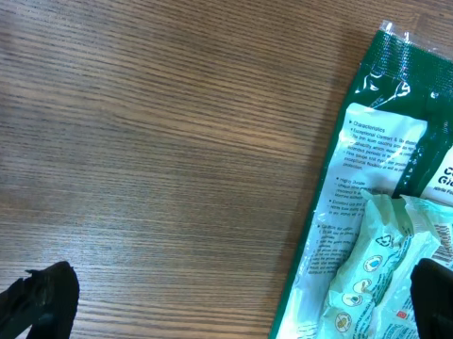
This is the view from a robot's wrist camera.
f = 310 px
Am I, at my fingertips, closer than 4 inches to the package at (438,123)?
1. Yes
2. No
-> 2
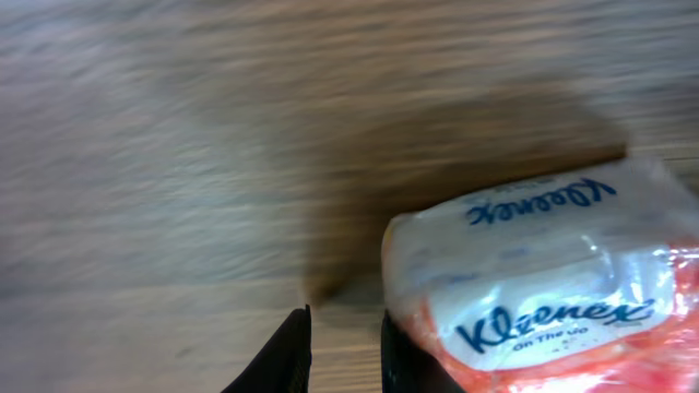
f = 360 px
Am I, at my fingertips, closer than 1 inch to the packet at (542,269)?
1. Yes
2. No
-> 2
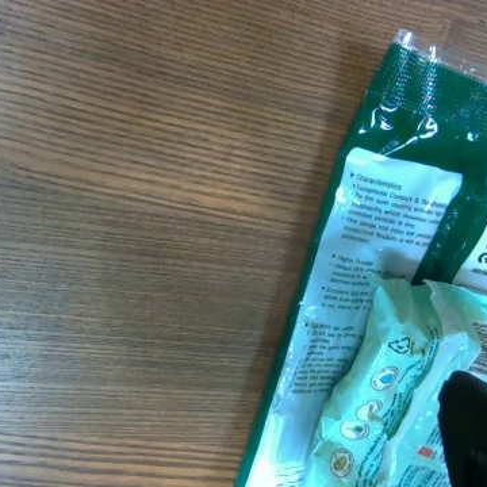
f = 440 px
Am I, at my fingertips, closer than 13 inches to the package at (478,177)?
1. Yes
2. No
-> 1
